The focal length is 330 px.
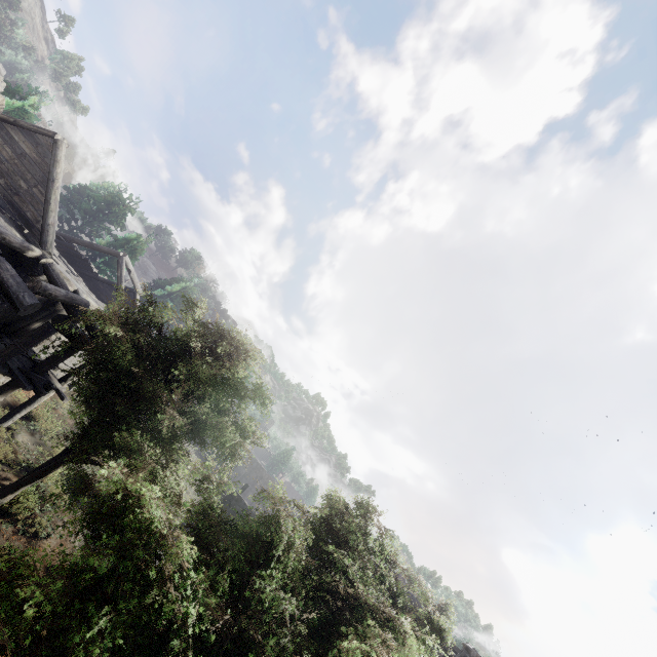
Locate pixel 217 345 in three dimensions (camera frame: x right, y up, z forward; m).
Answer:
(-4.10, -0.62, 12.09)

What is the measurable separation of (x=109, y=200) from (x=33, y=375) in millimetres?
32331

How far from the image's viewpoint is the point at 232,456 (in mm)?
10750

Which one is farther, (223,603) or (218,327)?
(218,327)

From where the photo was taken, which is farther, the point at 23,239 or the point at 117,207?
the point at 117,207

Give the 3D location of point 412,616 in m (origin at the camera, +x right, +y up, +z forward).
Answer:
(2.52, -8.66, 9.88)

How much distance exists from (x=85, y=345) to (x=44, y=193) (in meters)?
6.76

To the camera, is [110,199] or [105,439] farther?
[110,199]

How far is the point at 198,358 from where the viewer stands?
10875 mm

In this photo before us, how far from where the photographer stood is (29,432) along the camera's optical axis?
1455cm

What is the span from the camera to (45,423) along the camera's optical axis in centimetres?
1554

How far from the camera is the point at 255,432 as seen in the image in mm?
13273

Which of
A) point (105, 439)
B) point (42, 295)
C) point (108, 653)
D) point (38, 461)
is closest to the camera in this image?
point (108, 653)

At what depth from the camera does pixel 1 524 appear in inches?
404

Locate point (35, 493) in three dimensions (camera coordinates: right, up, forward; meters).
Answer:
(-10.57, -5.94, 11.85)

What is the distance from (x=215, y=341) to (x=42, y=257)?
269 inches

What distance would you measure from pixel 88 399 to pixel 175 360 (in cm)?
291

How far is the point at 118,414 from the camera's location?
10.0 meters

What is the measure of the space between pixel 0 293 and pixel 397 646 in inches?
500

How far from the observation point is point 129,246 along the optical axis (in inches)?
1234

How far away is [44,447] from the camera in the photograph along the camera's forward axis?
14445 millimetres

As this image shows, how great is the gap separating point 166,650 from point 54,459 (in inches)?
419

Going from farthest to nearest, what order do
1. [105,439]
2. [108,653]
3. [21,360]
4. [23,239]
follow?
[21,360], [23,239], [105,439], [108,653]
